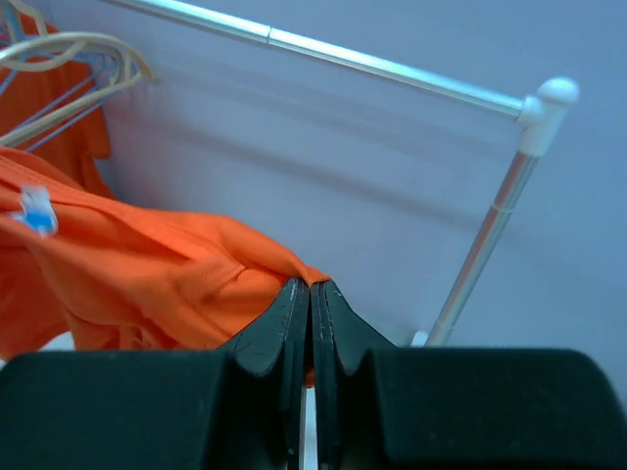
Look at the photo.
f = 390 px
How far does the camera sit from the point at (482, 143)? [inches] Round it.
21 inches

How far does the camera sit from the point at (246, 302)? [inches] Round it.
6 inches

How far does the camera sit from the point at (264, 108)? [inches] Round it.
25 inches

